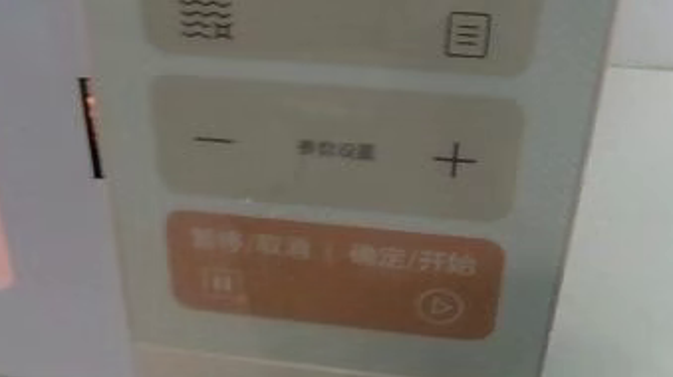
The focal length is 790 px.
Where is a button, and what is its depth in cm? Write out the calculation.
Location: (257, 141)
Opposite edges: (158, 135), (516, 161)
Span in pixels = √((516 - 158)² + (161 - 135)²) = 359 px
Physical span ≈ 5.7 cm
Distance from the camera = focal length · physical span / span in pixels = 790 · 5.7 / 359 = 12.5 cm
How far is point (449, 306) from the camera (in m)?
0.134
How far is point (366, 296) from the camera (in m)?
0.137
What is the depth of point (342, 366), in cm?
14.6
